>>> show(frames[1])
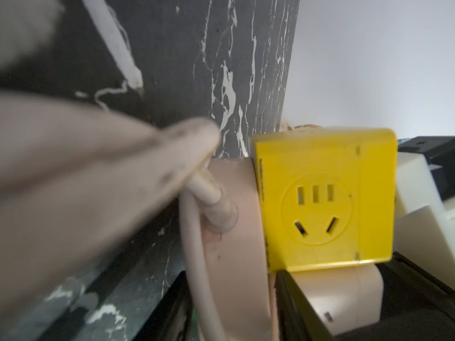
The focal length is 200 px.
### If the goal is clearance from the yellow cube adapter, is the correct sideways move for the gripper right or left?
left

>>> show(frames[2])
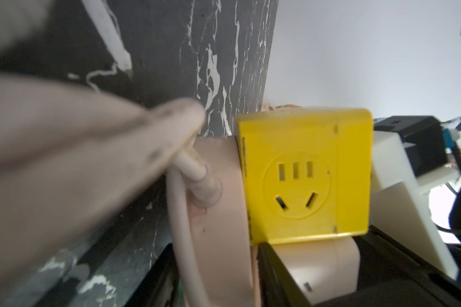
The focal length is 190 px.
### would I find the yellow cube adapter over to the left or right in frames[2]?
right

